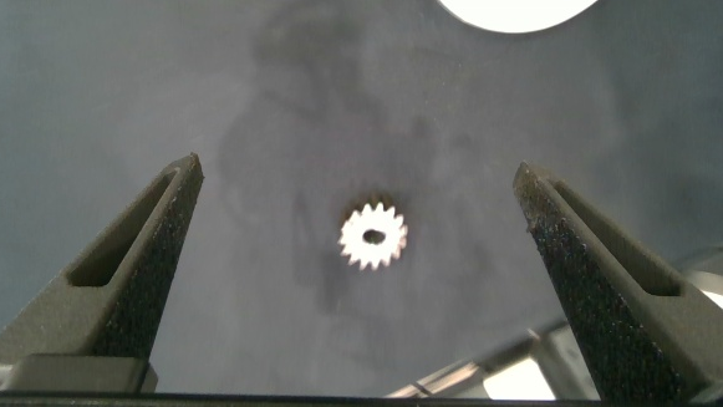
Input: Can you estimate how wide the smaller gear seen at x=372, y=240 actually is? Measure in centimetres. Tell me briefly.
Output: The breadth of the smaller gear seen at x=372, y=240 is about 4.0 centimetres.
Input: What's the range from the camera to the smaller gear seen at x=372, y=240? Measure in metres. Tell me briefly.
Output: The depth of the smaller gear seen at x=372, y=240 is 0.254 metres.
